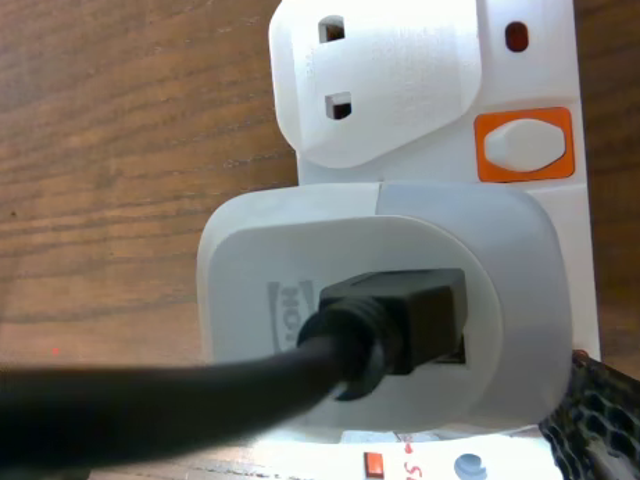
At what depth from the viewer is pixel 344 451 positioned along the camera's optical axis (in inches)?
4.55

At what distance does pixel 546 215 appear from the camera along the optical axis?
0.248ft

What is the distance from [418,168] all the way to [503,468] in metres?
0.072

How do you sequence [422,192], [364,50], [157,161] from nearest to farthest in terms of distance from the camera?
[422,192]
[364,50]
[157,161]

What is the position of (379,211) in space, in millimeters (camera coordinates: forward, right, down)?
(76, 10, -5)

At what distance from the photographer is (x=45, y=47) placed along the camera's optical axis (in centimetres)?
16.3

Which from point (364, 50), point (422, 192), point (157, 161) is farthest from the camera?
point (157, 161)

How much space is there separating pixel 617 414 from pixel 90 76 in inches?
6.99

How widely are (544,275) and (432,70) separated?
52 millimetres

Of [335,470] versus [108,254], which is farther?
[108,254]

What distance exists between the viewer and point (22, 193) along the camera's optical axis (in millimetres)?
170

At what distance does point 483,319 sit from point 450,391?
0.013 m

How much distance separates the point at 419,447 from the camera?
10.9 cm

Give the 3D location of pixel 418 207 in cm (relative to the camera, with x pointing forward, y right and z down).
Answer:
(7.6, 1.6, -0.5)

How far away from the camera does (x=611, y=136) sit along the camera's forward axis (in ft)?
0.378

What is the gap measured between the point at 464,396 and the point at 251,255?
43 millimetres

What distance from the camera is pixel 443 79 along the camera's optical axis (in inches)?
3.89

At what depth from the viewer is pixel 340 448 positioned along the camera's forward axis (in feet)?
0.381

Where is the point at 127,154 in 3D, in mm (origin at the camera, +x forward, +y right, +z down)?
(155, -68, -30)

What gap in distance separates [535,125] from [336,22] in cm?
5.1

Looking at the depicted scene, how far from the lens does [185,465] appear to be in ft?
0.513

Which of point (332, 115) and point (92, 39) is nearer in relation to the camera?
point (332, 115)

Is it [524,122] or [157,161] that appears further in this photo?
[157,161]
